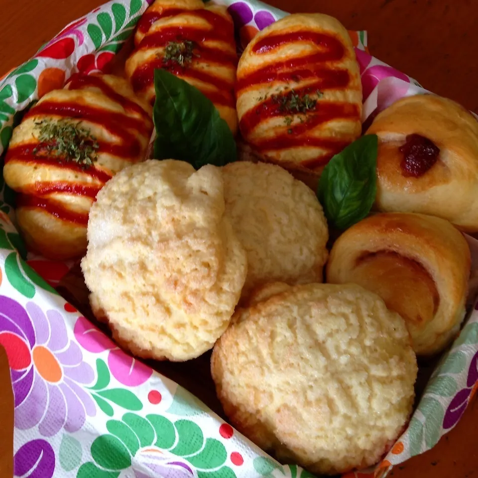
Q: What's the camera depth reading for the bread roll with ketchup stripe located at x=64, y=176?
A: 13.2in
Q: What's the camera depth reading for the point at x=227, y=271?
A: 11.9in
Q: What's the camera depth reading for the basil leaf located at x=188, y=125?
A: 14.1in
Q: What's the camera depth reading for the cracked sugar crust bun located at x=164, y=260?
A: 11.7in
Q: What's the camera depth reading for the point at x=56, y=151?
A: 13.2in
Q: What's the camera depth reading for the golden brown bun located at x=317, y=375?
A: 11.5in
Q: how far away is the point at x=313, y=391 from the camera in this shot
A: 11.5in
Q: what depth is the point at x=406, y=246 at
A: 12.9in
